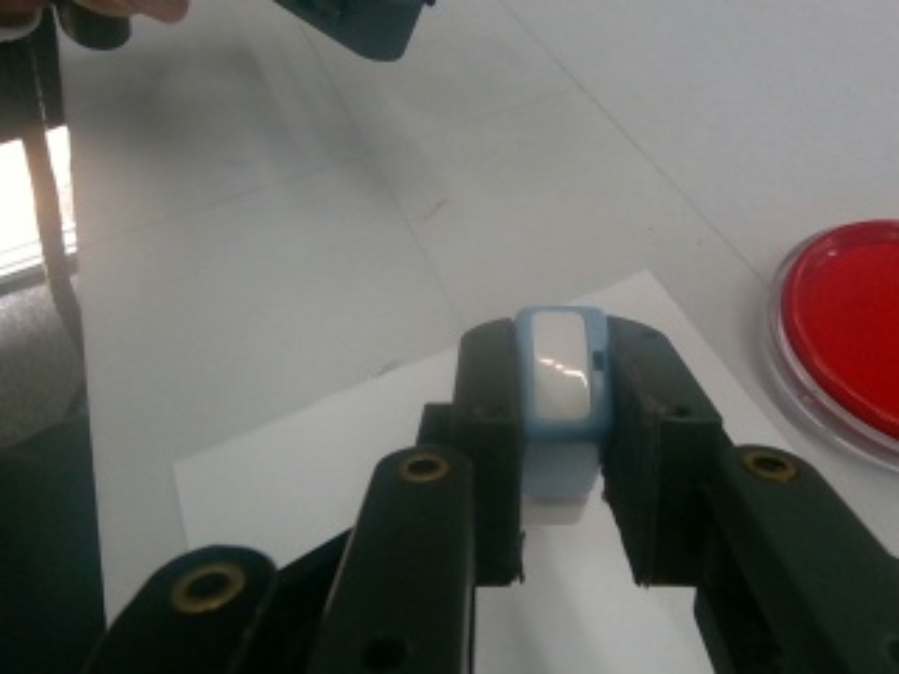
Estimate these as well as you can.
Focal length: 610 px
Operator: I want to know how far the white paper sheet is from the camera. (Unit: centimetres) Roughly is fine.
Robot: Around 16cm.
